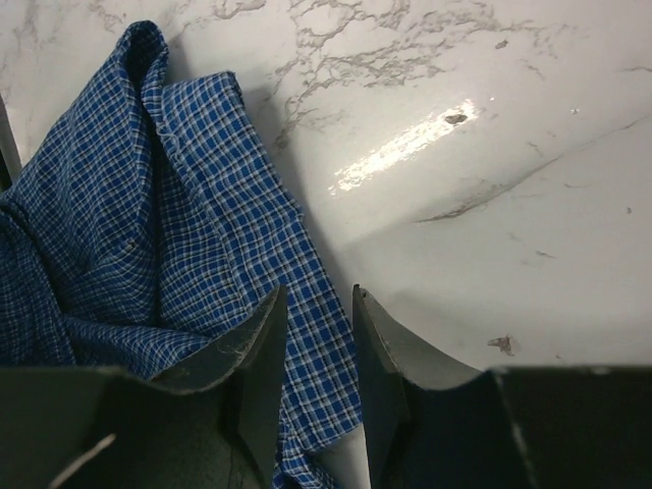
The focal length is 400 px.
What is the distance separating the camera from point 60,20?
0.276 meters

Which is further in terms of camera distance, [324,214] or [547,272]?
[324,214]

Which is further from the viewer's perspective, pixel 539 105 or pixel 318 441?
pixel 318 441

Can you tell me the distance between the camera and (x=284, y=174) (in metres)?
0.188

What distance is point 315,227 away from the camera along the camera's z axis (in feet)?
0.595

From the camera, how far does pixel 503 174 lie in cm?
14.0

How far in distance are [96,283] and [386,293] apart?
0.535 feet

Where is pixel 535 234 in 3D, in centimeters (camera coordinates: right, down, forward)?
(7.3, -0.4, 13.6)

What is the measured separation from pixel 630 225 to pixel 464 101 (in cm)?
6.8

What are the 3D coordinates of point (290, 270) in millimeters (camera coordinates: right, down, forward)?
(-14, 11, 171)

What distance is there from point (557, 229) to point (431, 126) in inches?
2.28

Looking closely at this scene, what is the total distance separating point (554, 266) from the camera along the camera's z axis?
13.4 centimetres

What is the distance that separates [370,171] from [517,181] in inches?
2.20

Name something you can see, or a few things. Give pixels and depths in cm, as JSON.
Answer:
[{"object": "blue cloth", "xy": [152, 204], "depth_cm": 20.5}]

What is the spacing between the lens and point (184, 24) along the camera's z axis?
0.214m

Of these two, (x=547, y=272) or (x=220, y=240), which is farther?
(x=220, y=240)

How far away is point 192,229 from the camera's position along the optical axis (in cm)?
20.3

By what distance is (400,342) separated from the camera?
0.093m
